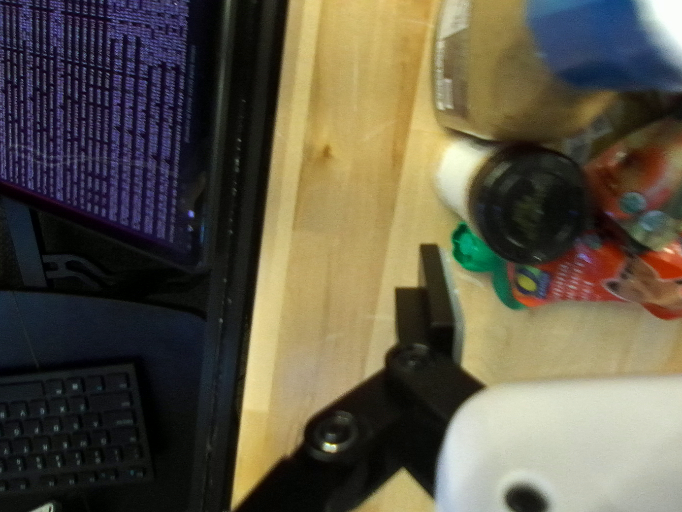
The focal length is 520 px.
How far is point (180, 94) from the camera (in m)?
0.262
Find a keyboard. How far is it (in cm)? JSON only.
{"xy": [28, 429], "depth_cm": 51.1}
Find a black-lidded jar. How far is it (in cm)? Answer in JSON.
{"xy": [529, 201], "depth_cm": 19.2}
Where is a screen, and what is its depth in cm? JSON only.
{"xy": [87, 109], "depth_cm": 29.2}
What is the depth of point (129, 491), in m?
0.561
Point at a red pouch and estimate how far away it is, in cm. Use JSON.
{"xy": [608, 276], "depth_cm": 27.9}
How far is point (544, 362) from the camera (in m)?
0.336
